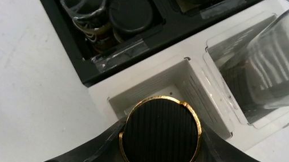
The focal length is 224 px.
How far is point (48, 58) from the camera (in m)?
0.307
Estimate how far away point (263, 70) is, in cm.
14.9
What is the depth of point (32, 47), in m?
0.307
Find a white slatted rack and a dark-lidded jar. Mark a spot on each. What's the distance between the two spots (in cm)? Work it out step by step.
White slatted rack: pixel (217, 107), depth ≈ 18.4 cm
Dark-lidded jar: pixel (130, 12), depth ≈ 18.9 cm
Offset across the image ≈ 10.9 cm
Depth offset = 18.9 - 18.4 = 0.5 cm
Straight-line distance = √(offset across the image² + depth offset²) = √(10.9² + 0.5²) = 10.9 cm
